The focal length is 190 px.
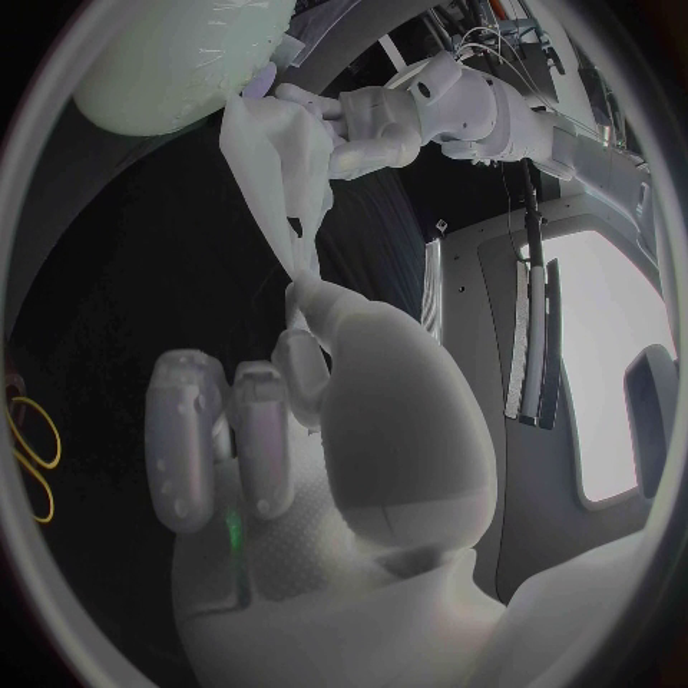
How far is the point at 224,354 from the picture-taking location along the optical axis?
521mm

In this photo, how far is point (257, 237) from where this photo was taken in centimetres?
63.4

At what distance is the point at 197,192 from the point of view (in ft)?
1.49

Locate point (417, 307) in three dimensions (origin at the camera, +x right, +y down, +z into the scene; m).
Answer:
(0.864, -0.314, 1.991)

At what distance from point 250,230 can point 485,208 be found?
2.98m

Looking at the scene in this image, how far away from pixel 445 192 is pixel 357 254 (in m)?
2.07

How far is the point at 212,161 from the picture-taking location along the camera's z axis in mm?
484

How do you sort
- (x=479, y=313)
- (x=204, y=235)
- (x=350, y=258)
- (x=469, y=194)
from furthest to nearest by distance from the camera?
(x=469, y=194) > (x=479, y=313) > (x=350, y=258) > (x=204, y=235)

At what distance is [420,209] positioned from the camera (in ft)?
8.05

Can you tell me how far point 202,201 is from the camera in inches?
18.57

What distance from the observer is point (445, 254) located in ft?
7.58

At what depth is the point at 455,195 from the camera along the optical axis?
2.11 m

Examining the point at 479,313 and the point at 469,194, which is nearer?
the point at 479,313

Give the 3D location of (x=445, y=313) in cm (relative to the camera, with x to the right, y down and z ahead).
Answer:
(111.2, -25.2, 183.1)

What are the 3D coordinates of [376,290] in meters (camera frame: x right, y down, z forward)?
(0.270, -0.304, 1.347)

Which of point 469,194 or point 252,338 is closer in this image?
point 252,338

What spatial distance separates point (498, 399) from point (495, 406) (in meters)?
0.05

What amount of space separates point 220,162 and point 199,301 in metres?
0.43

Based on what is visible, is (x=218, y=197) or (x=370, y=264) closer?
(x=218, y=197)

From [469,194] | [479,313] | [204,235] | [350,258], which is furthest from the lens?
[469,194]

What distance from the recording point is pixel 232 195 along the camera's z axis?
55.7 centimetres

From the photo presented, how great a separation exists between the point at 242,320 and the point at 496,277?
2.21 m

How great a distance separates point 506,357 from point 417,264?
4.570 feet
